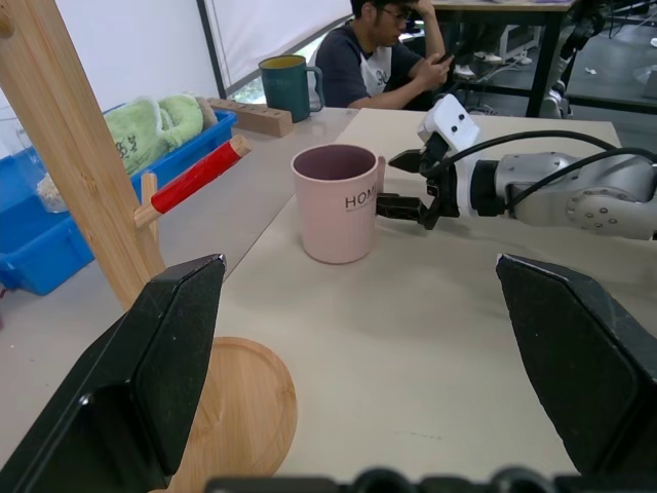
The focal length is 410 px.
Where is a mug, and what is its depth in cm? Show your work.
Pixel: (283, 72)
Edge pixels: (265, 93), (322, 82)
Apparent size = sqrt((322 - 265)^2 + (93 - 82)^2) = 58 px
Actual size ≈ 10.2 cm
Distance = focal length * actual size / apparent size = 410 * 10.2 / 58 = 72.1 cm
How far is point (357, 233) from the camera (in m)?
0.390
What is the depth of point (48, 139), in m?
0.148
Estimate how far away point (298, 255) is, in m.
0.429
